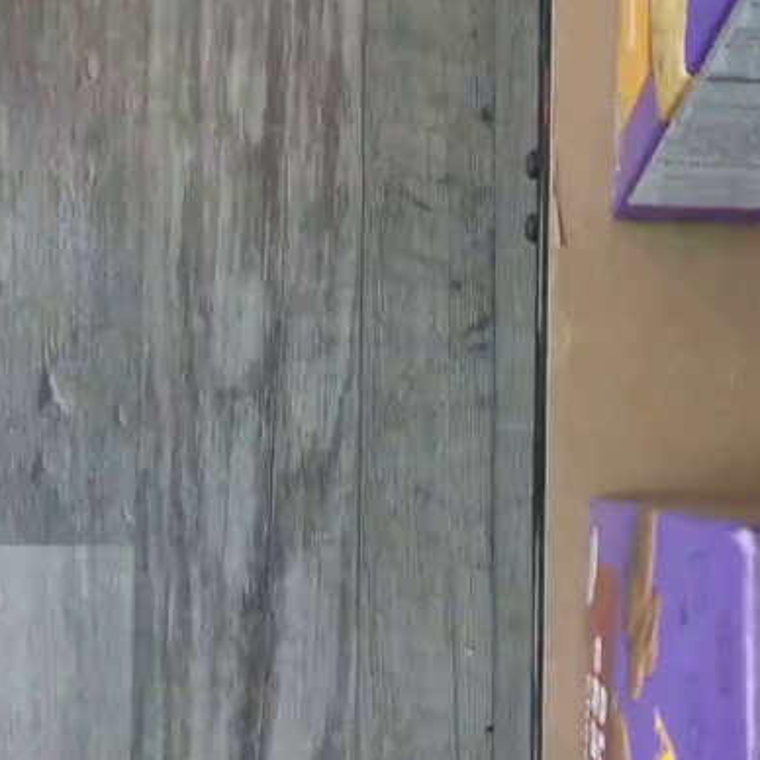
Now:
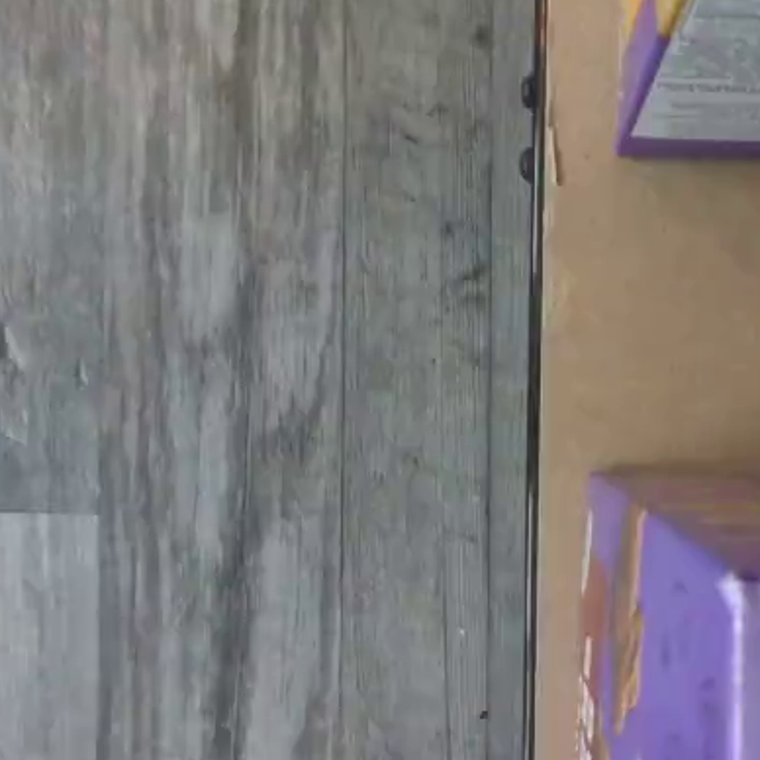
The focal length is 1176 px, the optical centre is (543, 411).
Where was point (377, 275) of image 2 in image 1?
[391, 326]
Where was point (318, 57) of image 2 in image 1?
[339, 132]
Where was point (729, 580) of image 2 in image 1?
[742, 531]
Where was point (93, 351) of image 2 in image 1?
[131, 396]
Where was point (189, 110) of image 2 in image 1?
[222, 179]
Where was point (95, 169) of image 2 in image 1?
[135, 231]
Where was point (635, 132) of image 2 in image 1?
[631, 199]
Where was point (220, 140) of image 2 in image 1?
[250, 205]
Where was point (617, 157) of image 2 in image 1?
[614, 221]
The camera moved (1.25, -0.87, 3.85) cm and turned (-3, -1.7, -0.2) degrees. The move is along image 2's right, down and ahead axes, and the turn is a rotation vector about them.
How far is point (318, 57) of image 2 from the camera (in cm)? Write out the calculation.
Same point in image 1: (339, 132)
Lens distortion: small
With the camera's turn undone = (339, 132) rotated by (3, 1.7, 0.2) degrees = (373, 67)
Shift in x = 373 − 318 = 55 px
Pixels from centre = 373 − 543 = -170 px
Depth = (focal length × move right − pixels from centre × move ahead) / shift = (1176 × 1.25 − (-170) × 3.85) / 55 = (1470 − (-654.5)) / 55 = 2124.5 / 55 = 38.6 cm
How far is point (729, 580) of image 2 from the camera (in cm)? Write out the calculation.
Same point in image 1: (742, 531)
Lens distortion: small
With the camera's turn undone = (742, 531) rotated by (3, 1.7, 0.2) degrees = (777, 470)
Shift in y = 470 − 580 = -110 px
Pixels from centre = 470 − 411 = 59 px
Depth = (focal length × move down − pixels from centre × move ahead) / shift = (1176 × (-0.87) − 59 × 3.85) / (-110) = (-1023.12 − 227.15) / (-110) = -1250.27 / (-110) = 11.4 cm
